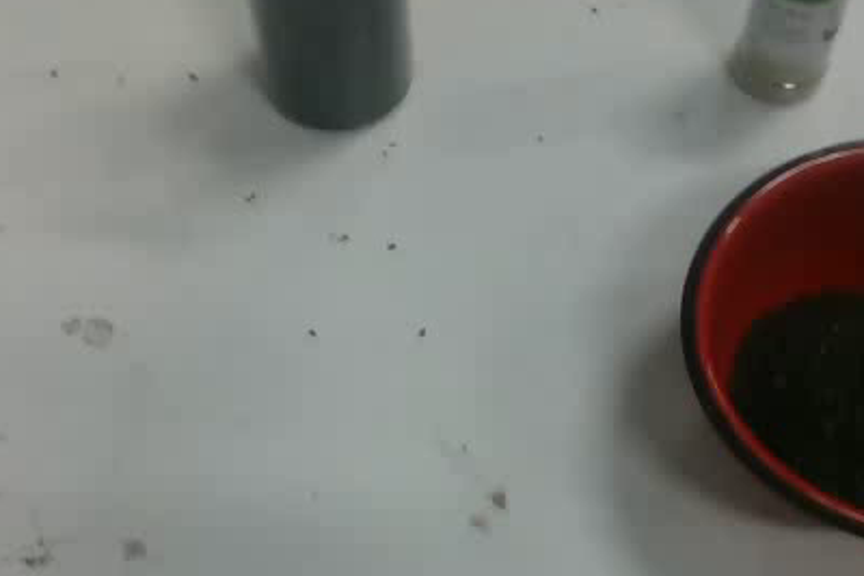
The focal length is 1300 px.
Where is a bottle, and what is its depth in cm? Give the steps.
Location: (778, 63)
Endpoints: (755, 0), (839, 28)
Apparent span = √((839 − 755)² + (28 − 0)²) = 89 px
Real span ≈ 3.4 cm
Depth = focal length × real span / apparent span = 1300 × 3.4 / 89 = 49.7 cm
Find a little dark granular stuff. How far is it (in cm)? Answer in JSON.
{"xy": [854, 391], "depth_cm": 47.4}
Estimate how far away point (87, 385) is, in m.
0.50
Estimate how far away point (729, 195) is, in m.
0.53
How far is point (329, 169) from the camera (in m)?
0.54
